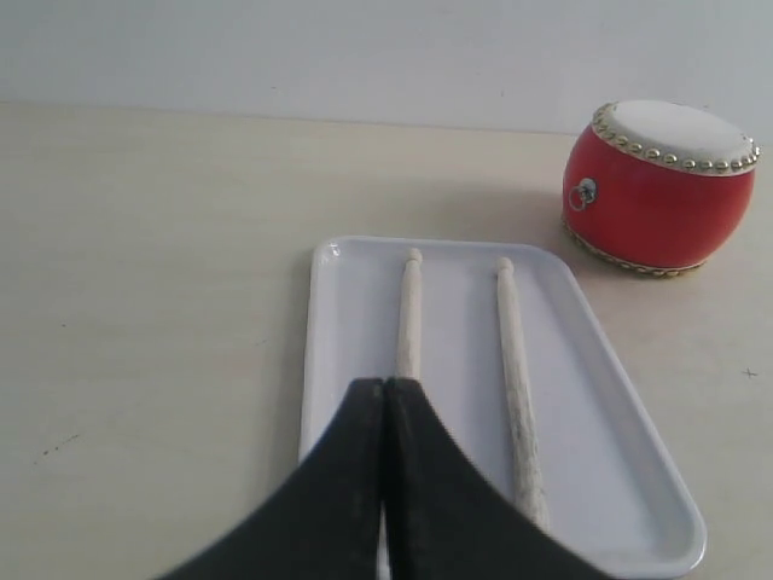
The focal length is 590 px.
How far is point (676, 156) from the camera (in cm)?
42.2
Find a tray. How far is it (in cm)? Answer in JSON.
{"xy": [628, 435], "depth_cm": 34.1}
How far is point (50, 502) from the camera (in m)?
0.278
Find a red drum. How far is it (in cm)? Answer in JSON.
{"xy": [658, 184], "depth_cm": 42.7}
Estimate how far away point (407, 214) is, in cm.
51.8
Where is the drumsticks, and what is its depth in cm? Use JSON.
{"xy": [411, 312], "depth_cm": 41.1}
